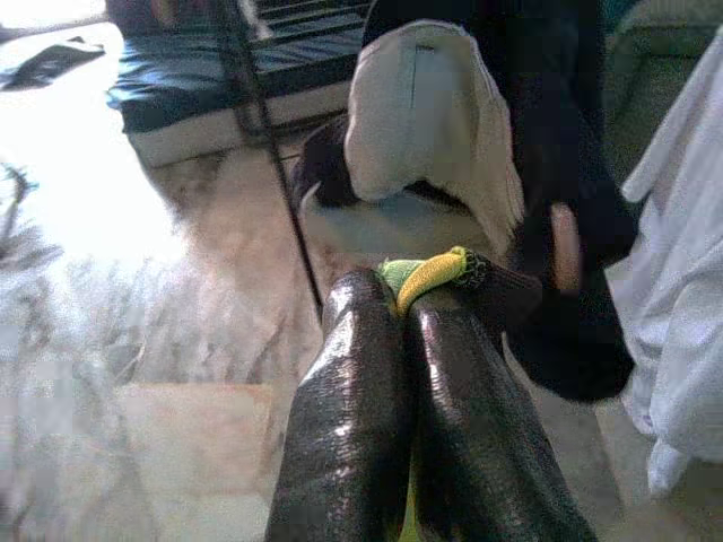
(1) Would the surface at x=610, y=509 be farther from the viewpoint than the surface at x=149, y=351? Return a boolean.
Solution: false
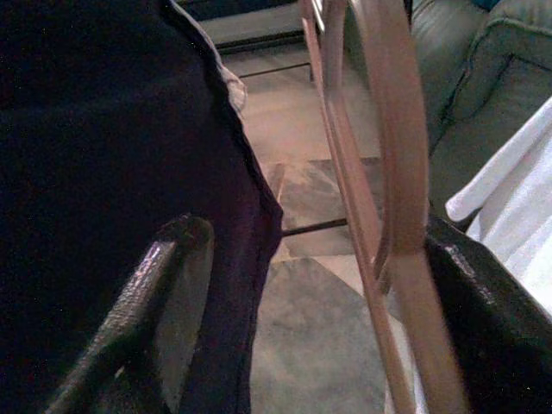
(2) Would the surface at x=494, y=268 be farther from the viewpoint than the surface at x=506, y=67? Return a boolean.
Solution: false
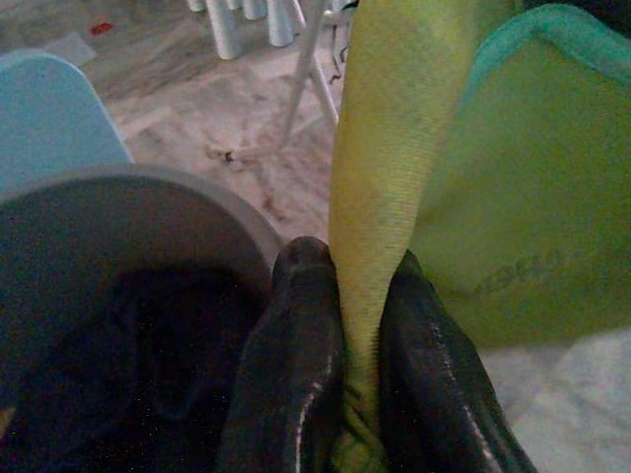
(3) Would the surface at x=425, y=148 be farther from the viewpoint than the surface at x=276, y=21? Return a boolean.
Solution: false
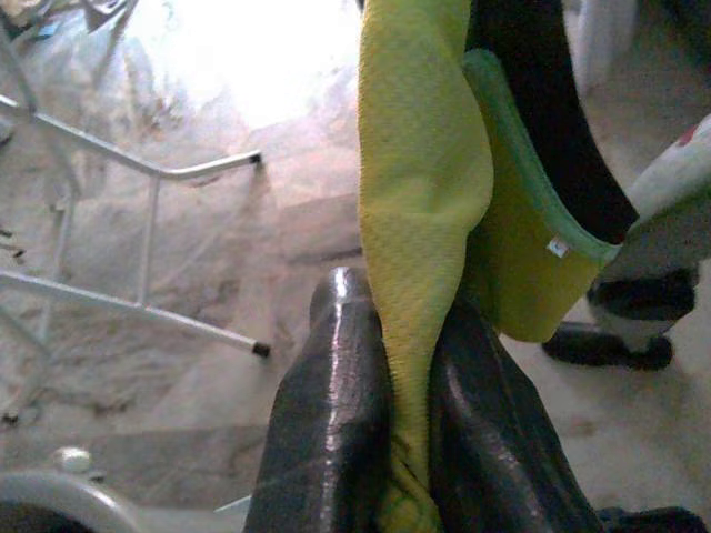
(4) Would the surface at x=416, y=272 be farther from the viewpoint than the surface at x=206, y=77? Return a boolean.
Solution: false
